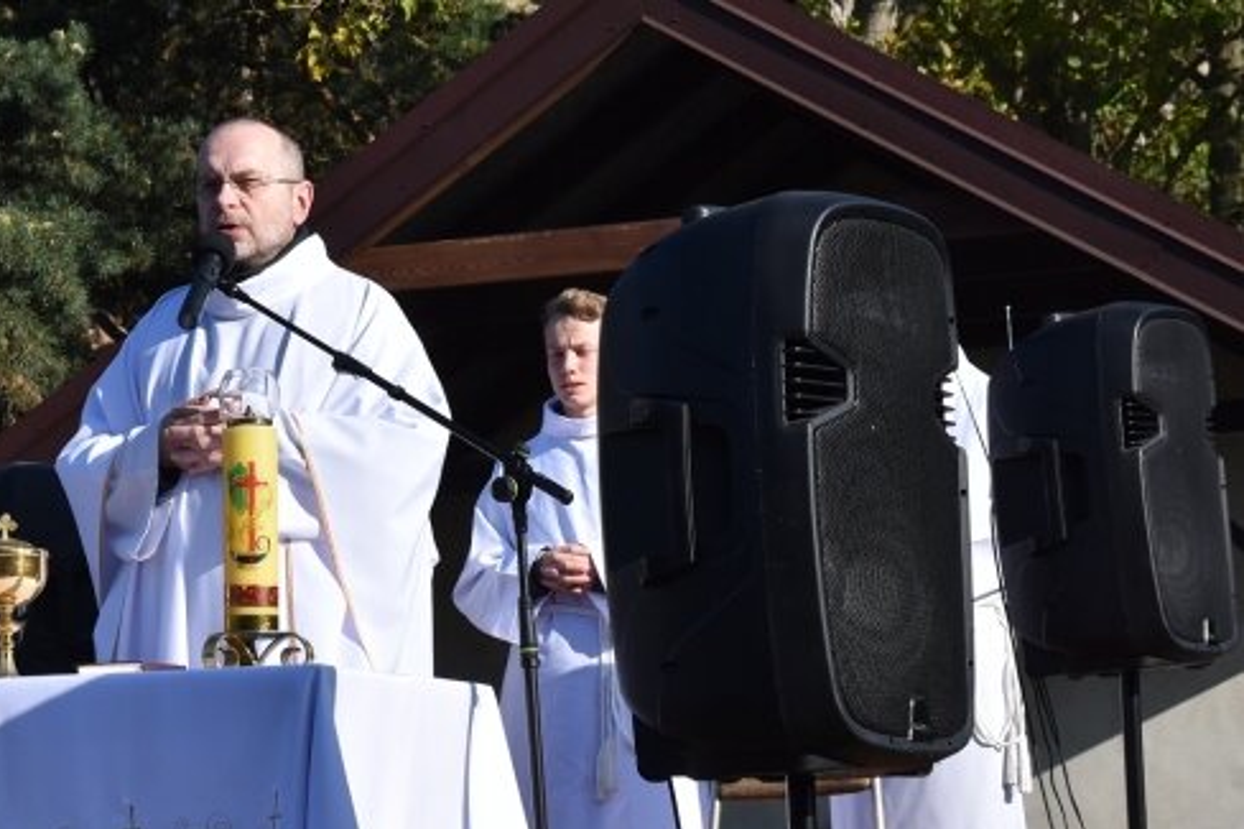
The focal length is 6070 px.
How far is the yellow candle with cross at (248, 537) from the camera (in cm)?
1123.4
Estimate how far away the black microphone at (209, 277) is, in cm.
1147.8
